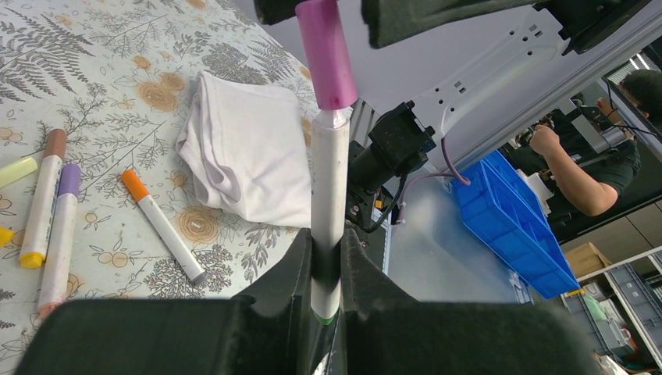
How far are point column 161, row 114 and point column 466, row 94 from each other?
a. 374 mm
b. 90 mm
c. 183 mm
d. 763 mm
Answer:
a
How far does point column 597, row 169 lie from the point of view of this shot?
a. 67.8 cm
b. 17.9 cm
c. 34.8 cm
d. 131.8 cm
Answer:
d
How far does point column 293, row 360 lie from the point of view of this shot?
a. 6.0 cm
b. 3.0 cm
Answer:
a
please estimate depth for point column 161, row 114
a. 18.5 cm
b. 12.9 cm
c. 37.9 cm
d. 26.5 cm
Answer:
c
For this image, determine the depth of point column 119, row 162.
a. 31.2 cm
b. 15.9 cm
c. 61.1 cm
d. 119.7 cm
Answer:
a
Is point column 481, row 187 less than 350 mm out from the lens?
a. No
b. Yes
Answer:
a
